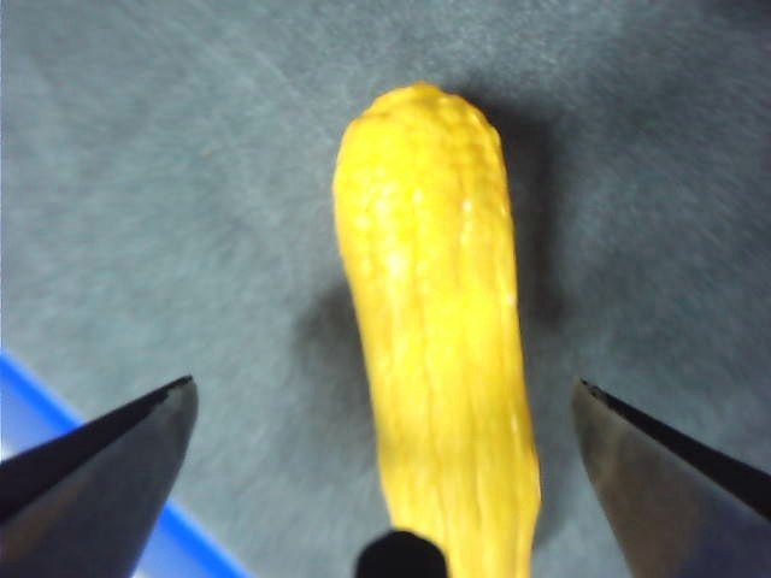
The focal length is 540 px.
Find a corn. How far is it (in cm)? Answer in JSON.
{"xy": [440, 326], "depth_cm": 11.6}
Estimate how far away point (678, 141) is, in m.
0.144
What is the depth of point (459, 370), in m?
0.117
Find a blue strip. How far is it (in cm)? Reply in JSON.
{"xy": [194, 530], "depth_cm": 17.7}
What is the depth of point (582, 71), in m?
0.144
